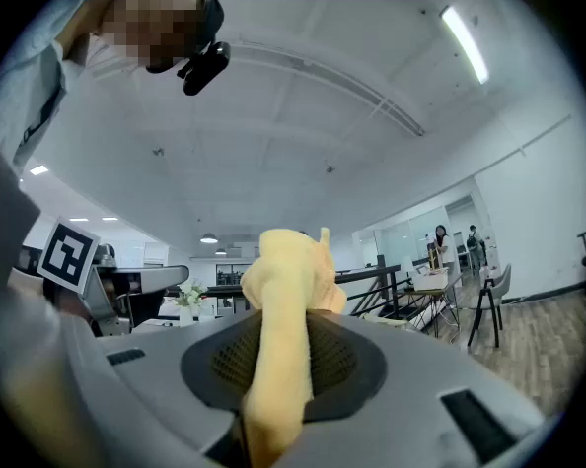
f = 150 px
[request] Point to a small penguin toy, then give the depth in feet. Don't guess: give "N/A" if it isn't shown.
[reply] N/A
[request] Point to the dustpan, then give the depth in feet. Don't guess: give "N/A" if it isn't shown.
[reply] N/A
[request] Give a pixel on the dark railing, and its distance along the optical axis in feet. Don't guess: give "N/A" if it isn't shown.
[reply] column 382, row 280, 11 ft
